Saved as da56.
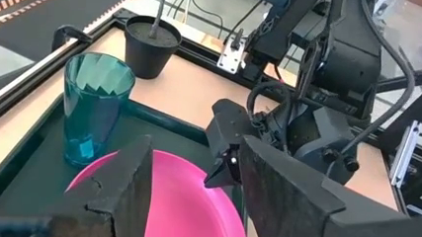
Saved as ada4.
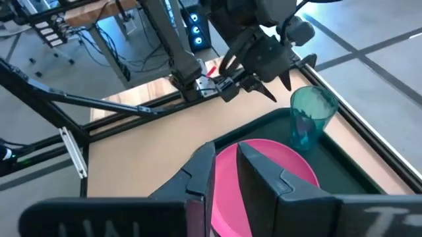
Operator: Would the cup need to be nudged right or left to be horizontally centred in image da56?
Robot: right
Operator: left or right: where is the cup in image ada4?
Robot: right
